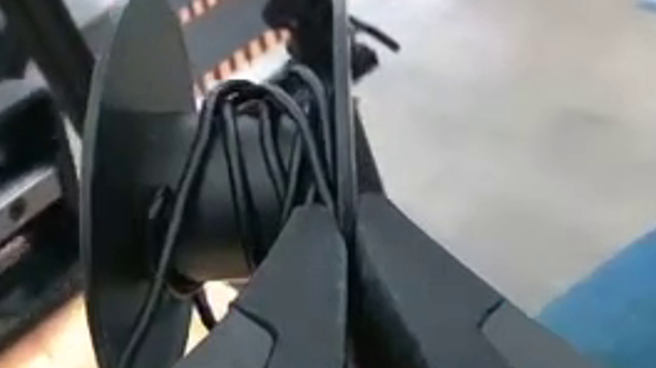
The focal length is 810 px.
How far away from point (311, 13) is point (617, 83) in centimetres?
134.6

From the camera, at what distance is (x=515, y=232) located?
1.679 m

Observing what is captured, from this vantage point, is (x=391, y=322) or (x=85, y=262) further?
(x=85, y=262)

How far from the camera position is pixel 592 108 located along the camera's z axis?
1.899m

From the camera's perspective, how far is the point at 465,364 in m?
0.065

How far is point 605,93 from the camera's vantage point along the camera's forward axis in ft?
6.316

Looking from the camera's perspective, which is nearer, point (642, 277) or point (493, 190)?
point (642, 277)

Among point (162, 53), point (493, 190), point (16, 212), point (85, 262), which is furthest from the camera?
point (493, 190)

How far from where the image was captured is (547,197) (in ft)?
5.666

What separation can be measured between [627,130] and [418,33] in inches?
30.27

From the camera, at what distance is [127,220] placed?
0.414ft

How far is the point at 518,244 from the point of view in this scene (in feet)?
5.404

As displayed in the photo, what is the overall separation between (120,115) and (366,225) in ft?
0.167

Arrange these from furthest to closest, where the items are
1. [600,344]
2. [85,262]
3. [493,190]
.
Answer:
[493,190]
[600,344]
[85,262]

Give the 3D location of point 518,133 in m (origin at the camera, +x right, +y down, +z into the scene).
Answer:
(0.440, -0.123, 1.909)

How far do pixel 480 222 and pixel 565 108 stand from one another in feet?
1.338

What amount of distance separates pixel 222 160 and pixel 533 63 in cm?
206.3

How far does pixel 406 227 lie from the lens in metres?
0.095

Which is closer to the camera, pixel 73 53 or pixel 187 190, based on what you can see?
pixel 187 190

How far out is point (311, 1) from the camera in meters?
0.776

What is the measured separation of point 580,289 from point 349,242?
2.013 feet

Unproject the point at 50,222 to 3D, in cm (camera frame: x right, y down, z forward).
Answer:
(-7.0, 1.0, 20.0)

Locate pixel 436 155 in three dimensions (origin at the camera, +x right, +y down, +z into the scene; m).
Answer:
(0.253, -0.072, 1.938)
